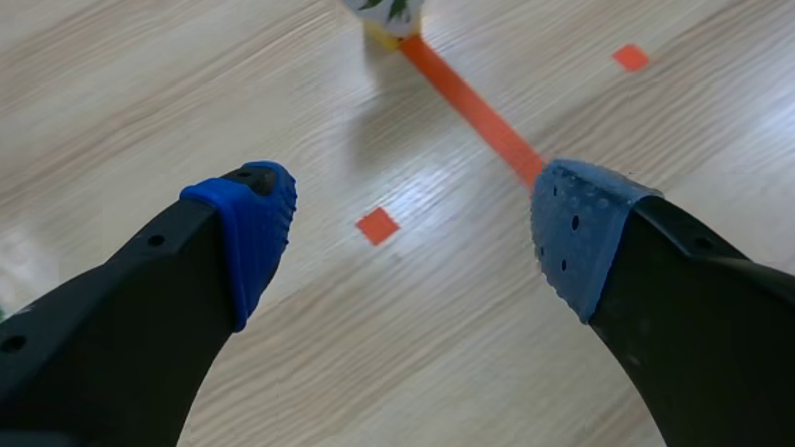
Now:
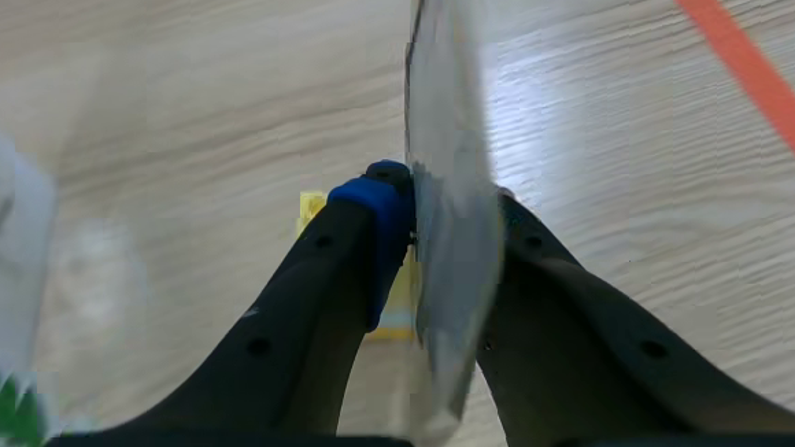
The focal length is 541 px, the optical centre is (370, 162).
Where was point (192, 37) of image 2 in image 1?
[49, 97]
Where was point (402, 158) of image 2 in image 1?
[191, 129]
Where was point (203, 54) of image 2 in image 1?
[58, 105]
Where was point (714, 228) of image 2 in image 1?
[372, 114]
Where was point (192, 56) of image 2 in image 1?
[51, 109]
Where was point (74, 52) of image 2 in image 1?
out of view
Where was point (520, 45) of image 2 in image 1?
[255, 44]
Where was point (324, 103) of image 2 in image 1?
[140, 112]
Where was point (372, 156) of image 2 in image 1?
[174, 134]
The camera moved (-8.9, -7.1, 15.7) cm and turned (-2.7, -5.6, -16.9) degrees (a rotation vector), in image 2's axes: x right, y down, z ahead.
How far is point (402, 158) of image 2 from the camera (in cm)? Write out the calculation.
Match in image 1: (191, 129)
Lens distortion: small
Corrected for the turn = (191, 129) rotated by (2.7, 5.6, 16.9) degrees = (267, 63)
Parallax in x = 267 - 402 = -135 px
Pixels from centre = 267 - 370 = -103 px
Depth = (focal length * move right - pixels from centre * move ahead) / parallax = (541 * (-8.9) - (-103) * 15.7) / (-135) = (-4814.9 - (-1617.1)) / (-135) = -3197.8 / (-135) = 23.7 cm
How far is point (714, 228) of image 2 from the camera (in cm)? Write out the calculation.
Match in image 1: (372, 114)
Lens distortion: small
Corrected for the turn = (372, 114) rotated by (2.7, 5.6, 16.9) degrees = (442, 99)
Parallax in x = 442 - 714 = -272 px
Pixels from centre = 442 - 370 = 72 px
Depth = (focal length * move right - pixels from centre * move ahead) / parallax = (541 * (-8.9) - 72 * 15.7) / (-272) = (-4814.9 - 1130.4) / (-272) = -5945.3 / (-272) = 21.9 cm
